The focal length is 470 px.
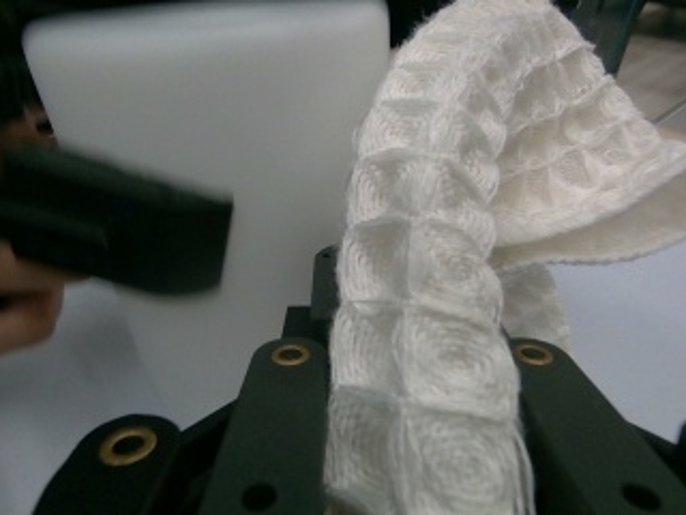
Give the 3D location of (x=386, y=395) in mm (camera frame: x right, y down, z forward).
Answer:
(6, 19, 64)

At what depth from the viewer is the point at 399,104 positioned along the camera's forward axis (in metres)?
0.085

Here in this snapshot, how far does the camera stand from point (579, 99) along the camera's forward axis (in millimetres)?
125

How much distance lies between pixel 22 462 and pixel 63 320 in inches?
3.11

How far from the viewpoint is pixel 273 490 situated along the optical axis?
5.2 cm

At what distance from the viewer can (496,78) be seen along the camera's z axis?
0.309 feet

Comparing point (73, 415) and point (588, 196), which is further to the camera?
point (73, 415)

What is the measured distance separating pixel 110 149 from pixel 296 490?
0.100 metres

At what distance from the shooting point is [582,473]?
0.175 feet

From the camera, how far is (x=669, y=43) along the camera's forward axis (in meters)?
2.637

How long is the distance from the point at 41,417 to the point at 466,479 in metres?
0.213

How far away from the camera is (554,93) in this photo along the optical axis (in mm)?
123

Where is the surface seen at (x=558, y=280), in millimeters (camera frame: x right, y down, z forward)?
(119, 12, 257)

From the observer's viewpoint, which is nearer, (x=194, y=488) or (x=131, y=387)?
(x=194, y=488)

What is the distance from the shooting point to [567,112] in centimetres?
12.5

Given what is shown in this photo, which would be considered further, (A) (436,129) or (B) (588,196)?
(B) (588,196)
